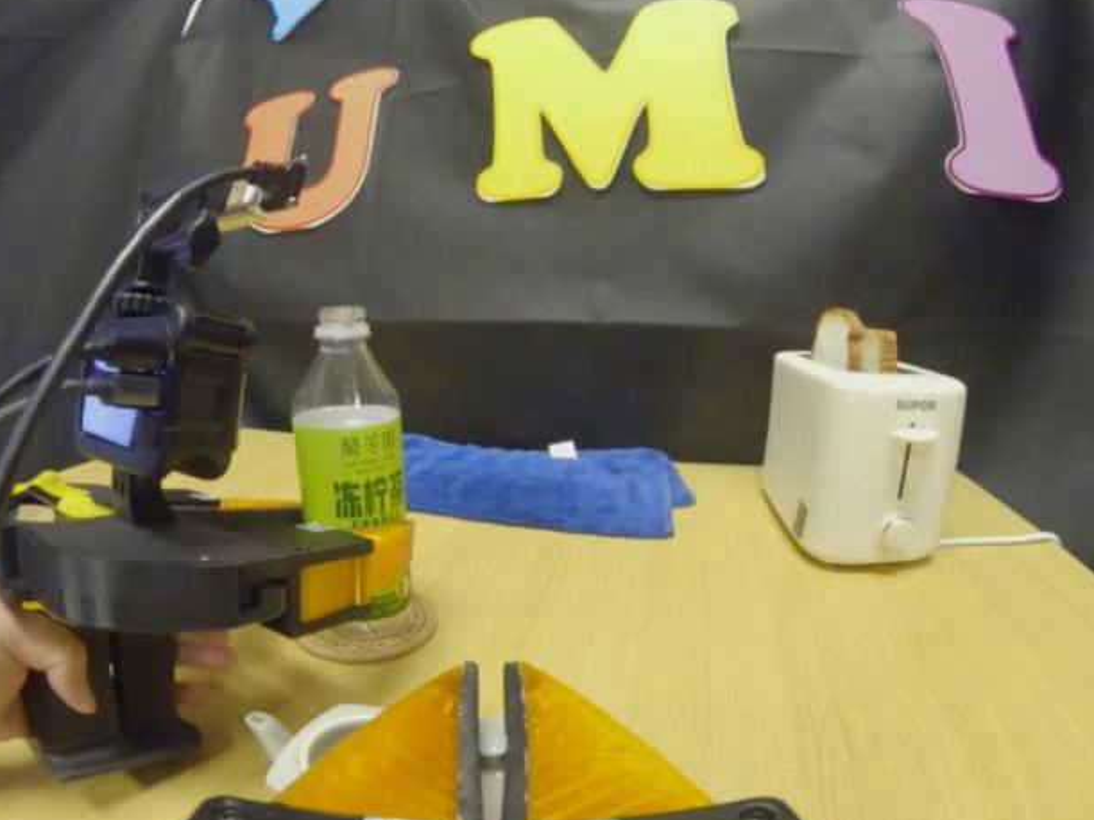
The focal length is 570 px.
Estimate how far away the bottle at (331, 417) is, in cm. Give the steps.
Real size: about 5.0 cm
Endpoints: (292, 420), (401, 413)
Size in pixels = sqrt((401 - 292)^2 + (420 - 413)^2) = 109 px
Depth = focal length * real size / size in pixels = 570 * 5.0 / 109 = 26.1 cm
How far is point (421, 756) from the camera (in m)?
0.094
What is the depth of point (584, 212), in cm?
64.2
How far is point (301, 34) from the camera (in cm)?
79.6
